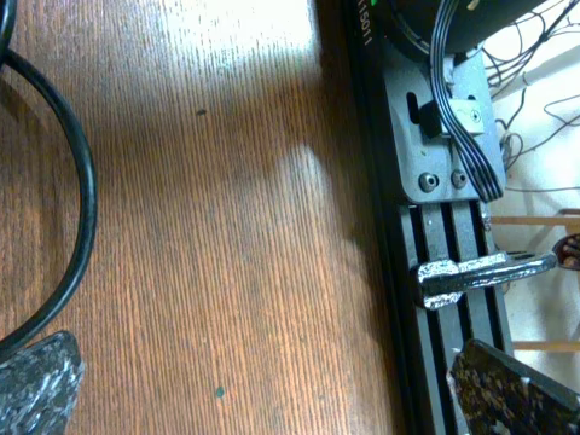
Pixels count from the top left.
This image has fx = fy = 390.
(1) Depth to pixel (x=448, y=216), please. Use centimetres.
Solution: 20.2 cm
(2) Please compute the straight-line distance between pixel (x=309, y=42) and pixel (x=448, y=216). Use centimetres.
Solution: 11.5 cm
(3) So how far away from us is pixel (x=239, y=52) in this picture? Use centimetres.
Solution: 18.6 cm
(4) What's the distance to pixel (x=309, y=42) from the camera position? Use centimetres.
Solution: 20.4 cm
